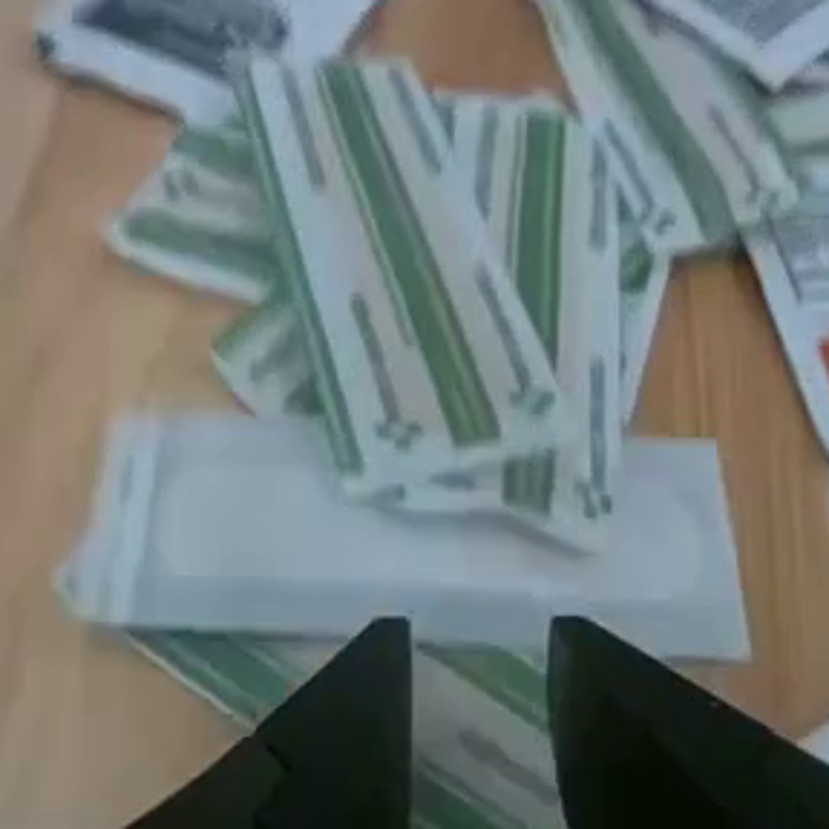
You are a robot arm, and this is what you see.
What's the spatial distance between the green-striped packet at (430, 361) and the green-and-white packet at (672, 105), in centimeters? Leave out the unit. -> 7.5
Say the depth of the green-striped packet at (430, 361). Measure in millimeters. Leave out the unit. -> 142
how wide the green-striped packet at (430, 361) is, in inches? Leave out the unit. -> 1.3
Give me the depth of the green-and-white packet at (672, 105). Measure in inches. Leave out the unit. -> 6.7
